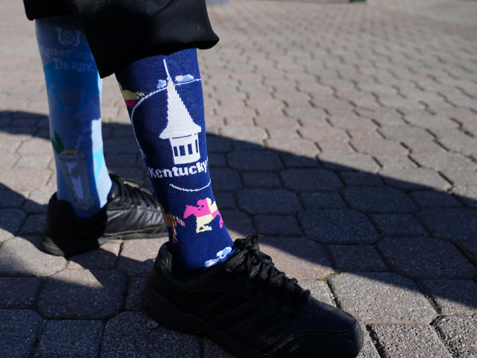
1. Which of the gray paving stone at column 382, row 298 and the spot at column 136, row 3 is at the greater distance from the camera?
the gray paving stone at column 382, row 298
2. What is the depth value of the black sneaker at column 252, row 313?
32.8 inches
3. The light blue sock at column 73, row 113 is how far from the camera?
37.4 inches
4. Work out how far the sock with kentucky text at column 177, row 155 is from the camera's viewpoint.
31.2 inches
